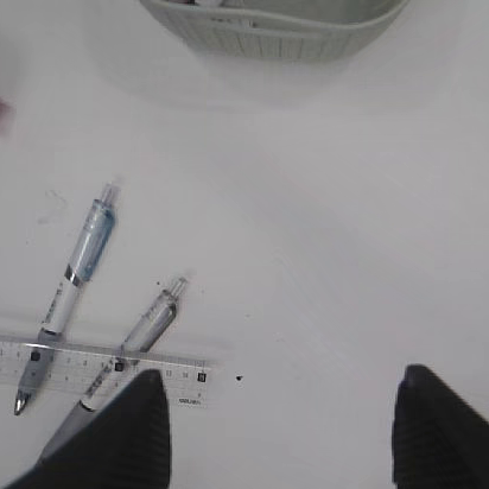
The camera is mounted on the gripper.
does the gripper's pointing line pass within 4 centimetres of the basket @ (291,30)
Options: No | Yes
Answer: No
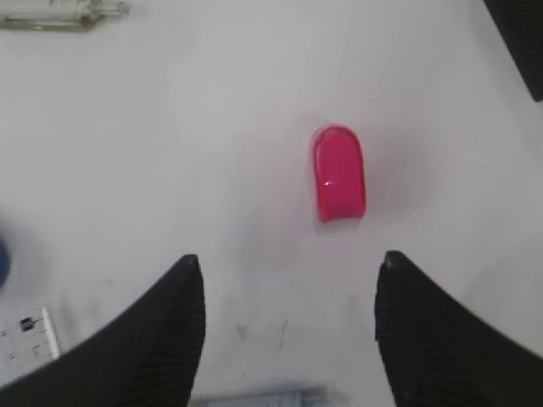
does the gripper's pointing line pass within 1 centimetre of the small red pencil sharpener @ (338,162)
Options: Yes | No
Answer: No
